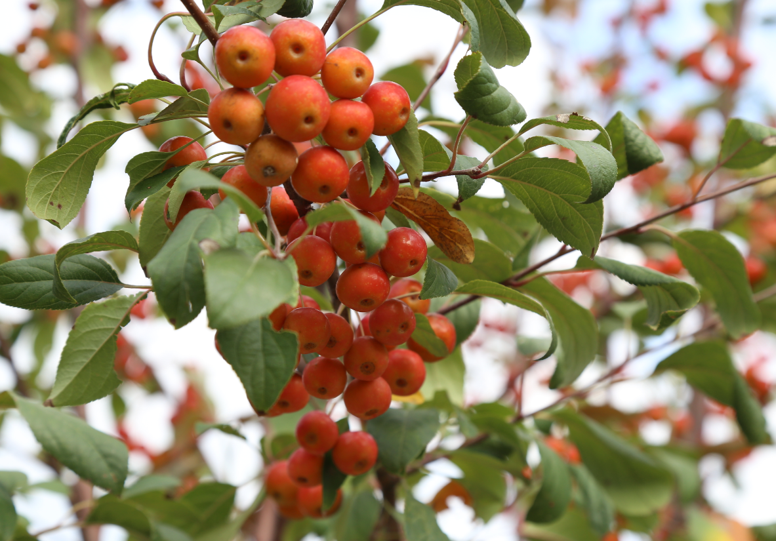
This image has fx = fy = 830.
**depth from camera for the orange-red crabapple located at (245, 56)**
28.7 centimetres

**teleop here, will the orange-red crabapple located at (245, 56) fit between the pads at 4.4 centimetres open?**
yes

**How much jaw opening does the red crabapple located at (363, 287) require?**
2.0 centimetres

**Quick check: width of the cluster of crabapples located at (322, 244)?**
9.0 centimetres

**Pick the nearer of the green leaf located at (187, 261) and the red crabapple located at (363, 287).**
the green leaf

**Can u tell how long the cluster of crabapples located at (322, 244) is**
18.1 centimetres

